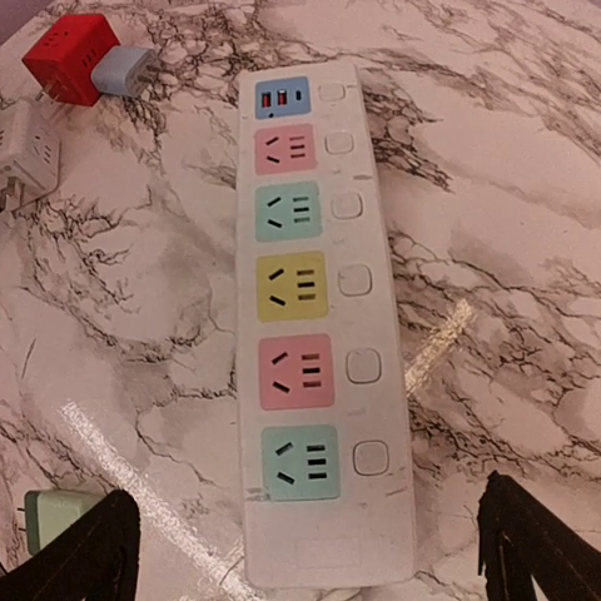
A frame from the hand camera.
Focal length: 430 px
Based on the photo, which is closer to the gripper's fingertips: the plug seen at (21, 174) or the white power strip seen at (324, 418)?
The white power strip
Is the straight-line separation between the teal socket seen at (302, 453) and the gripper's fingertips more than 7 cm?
Yes
